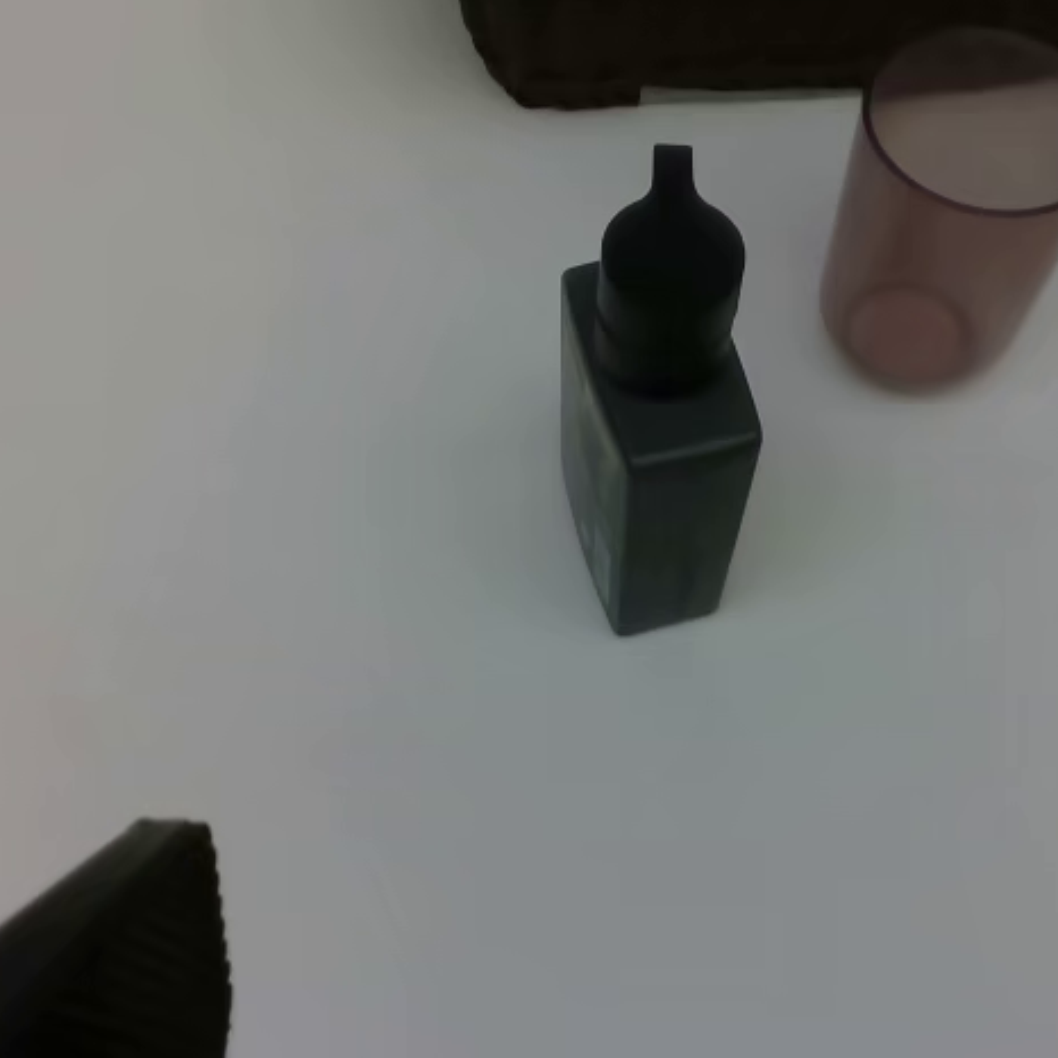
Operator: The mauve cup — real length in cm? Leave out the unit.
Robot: 10.6
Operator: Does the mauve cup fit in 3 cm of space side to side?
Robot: no
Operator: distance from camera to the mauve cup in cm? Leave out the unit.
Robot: 38.5
